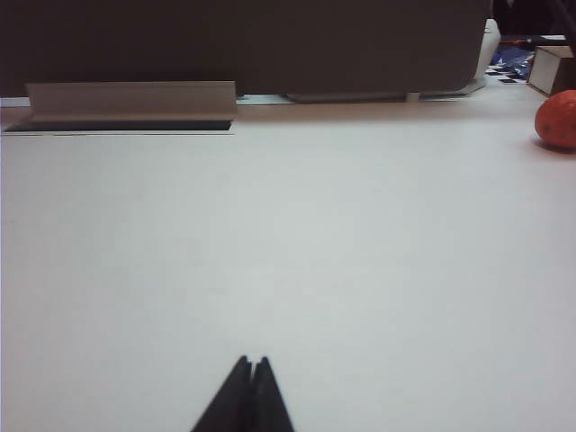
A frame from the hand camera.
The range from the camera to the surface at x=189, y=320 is 302 mm.
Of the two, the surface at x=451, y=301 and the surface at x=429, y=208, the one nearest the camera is the surface at x=451, y=301.
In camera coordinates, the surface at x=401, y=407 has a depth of 239 mm.
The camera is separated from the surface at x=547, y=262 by 350 mm.
